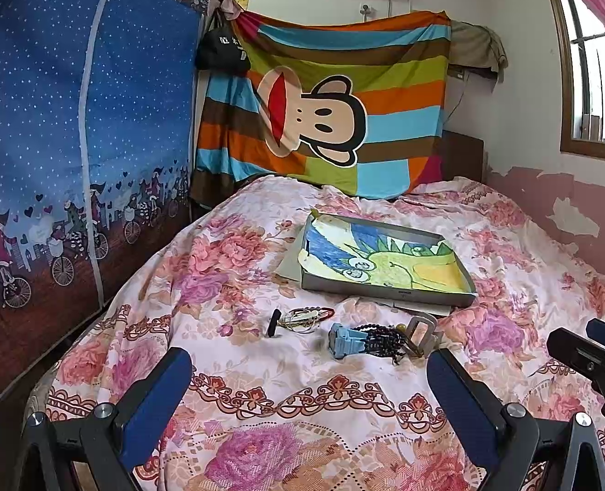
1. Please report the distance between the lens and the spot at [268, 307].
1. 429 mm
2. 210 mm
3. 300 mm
1.
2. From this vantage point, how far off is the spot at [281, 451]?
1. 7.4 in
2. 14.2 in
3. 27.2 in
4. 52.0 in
1.
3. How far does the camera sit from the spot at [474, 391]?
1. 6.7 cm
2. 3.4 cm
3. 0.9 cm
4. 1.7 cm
1.
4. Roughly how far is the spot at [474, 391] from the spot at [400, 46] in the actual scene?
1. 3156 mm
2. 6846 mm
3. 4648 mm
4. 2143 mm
4.
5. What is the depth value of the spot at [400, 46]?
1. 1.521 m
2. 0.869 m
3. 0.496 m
1.
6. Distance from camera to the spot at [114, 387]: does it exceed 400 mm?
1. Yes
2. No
2.
